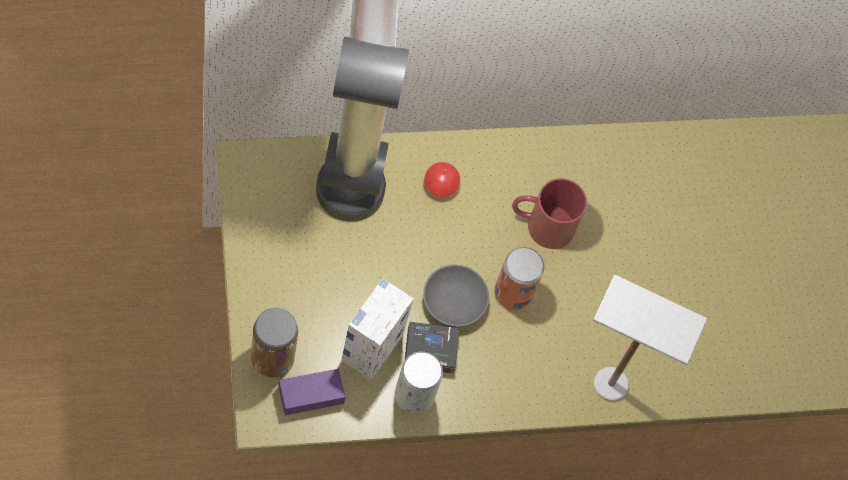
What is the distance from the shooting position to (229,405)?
3.86 m

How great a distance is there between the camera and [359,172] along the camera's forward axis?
3100 mm

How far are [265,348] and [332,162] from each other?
13.09 inches

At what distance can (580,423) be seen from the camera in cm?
313.5

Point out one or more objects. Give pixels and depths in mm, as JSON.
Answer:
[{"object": "can", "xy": [519, 278], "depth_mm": 3092}]

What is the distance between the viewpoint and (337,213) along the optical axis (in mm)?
3208

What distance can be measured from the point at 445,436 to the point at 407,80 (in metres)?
0.72

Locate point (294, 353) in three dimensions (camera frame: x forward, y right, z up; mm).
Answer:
(3063, -207, -181)

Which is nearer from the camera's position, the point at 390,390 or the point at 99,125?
the point at 390,390

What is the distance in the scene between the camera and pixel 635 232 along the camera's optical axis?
10.771 feet

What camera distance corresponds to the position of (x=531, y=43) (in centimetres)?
341.0

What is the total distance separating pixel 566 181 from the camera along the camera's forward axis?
3189 millimetres

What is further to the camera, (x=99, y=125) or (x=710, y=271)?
(x=99, y=125)

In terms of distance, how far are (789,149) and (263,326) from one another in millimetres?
1019

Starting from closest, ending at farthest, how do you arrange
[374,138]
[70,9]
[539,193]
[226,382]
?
[374,138]
[539,193]
[226,382]
[70,9]

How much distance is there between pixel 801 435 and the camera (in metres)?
3.97

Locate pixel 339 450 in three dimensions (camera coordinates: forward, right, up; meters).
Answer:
(3.849, -0.169, -0.422)

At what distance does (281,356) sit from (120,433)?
0.90 metres
